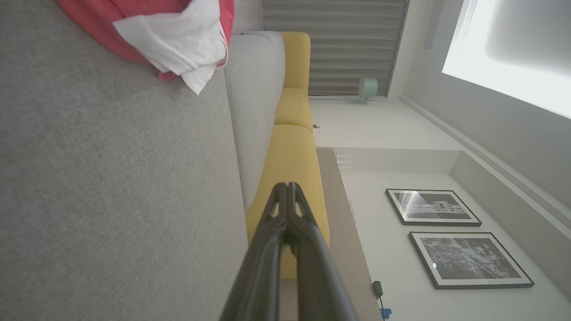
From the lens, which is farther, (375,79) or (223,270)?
(375,79)

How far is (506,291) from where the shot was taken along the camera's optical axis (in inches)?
47.22

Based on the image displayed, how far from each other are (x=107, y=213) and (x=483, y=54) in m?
3.279

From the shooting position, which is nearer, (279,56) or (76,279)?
(76,279)

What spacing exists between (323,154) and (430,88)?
213.2 centimetres

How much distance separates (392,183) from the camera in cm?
210.0

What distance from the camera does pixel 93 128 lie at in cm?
13.7

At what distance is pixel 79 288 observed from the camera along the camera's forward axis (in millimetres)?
135

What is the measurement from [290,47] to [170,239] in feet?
9.299

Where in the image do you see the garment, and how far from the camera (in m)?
(179, 36), 0.141 m

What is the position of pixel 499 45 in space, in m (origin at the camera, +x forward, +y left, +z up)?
(2.022, -2.111, 1.232)

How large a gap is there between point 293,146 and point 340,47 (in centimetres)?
268.6

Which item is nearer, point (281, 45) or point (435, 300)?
point (435, 300)

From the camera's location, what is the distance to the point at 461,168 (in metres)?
2.108

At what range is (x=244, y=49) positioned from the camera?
0.790 metres

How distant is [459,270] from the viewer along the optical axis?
4.258 feet

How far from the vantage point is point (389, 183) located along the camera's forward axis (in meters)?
2.099

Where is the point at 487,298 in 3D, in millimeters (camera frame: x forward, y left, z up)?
(1175, -1149, -728)
